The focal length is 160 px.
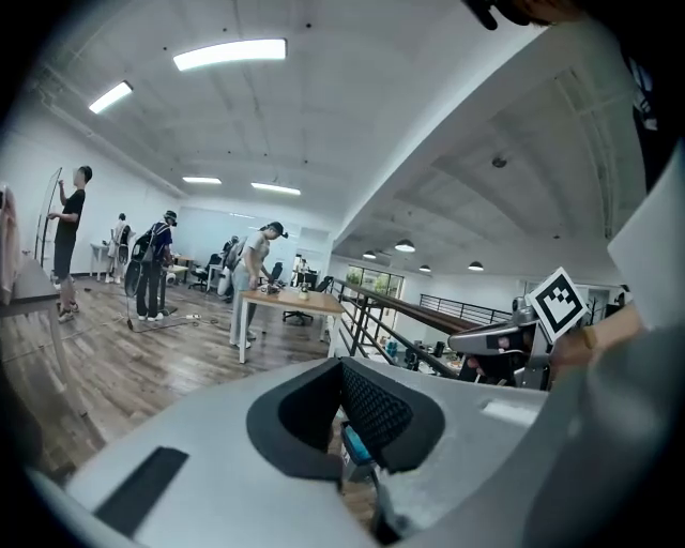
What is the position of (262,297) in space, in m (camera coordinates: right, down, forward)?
(-0.770, 0.210, 1.466)

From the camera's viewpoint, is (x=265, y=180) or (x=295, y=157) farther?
(x=265, y=180)

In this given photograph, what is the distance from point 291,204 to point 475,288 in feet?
25.52

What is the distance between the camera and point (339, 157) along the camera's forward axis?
317.4cm

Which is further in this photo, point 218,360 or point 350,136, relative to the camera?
point 350,136

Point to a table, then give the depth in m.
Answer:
[289,304], 1.463 m

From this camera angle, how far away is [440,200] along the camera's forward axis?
12.407 feet

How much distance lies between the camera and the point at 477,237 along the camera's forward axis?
4.99 metres

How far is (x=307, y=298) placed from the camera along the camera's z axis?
5.734 feet

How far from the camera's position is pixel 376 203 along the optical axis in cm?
208.6

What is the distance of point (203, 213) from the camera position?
400.1 cm

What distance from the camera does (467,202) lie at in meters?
3.49

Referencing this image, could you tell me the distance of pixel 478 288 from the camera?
5541 millimetres

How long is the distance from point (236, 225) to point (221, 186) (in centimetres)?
150.4

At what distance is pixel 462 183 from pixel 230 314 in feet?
18.68

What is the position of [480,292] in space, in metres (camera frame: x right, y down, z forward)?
(5.649, 0.715, 5.460)

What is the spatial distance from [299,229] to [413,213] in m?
3.62

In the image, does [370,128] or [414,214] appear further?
[414,214]
